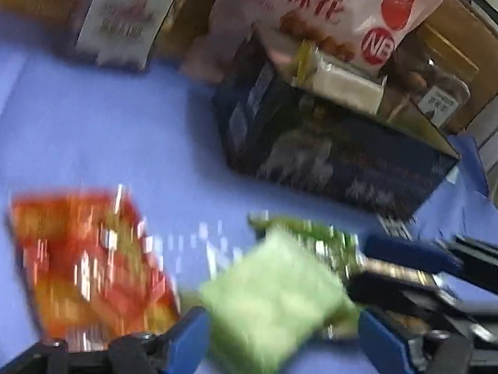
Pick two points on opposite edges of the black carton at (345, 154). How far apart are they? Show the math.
Actual size ~ 22.0 cm
Opposite edges: (222, 80), (424, 201)
Size in pixels = sqrt((424 - 222)**2 + (201 - 80)**2) = 235 px
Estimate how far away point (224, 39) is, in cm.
37.6
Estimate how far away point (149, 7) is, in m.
0.284
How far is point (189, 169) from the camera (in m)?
0.274
